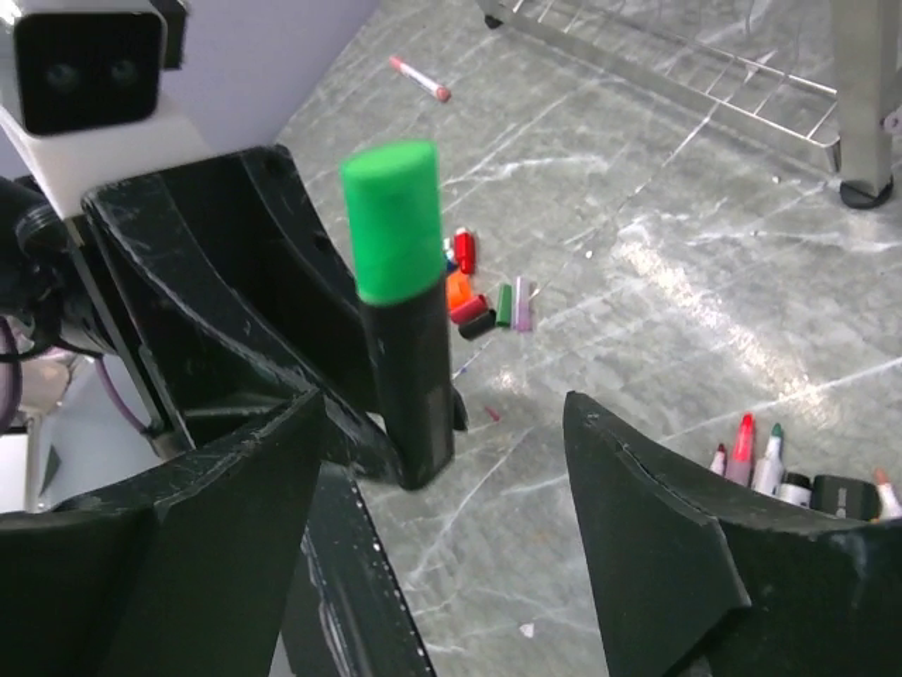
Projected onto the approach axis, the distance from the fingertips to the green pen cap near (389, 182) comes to 1.8 cm.
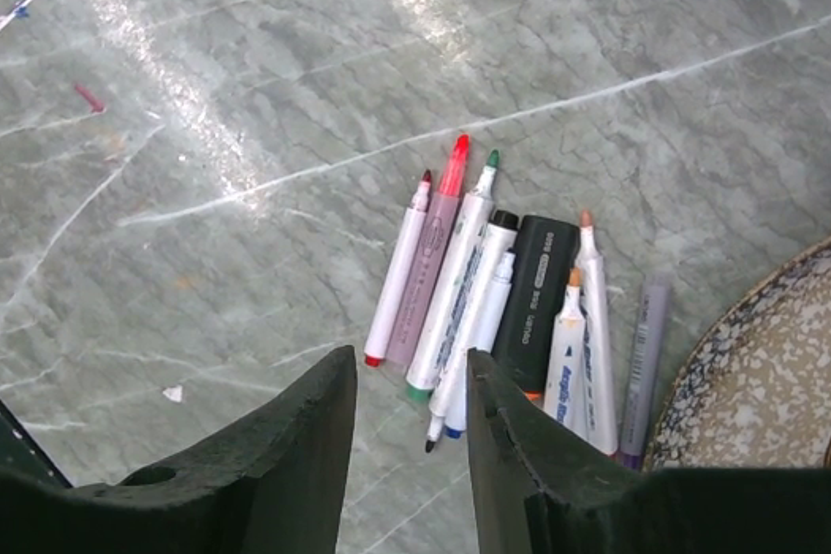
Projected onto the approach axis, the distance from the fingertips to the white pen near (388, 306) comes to 8.3 cm.
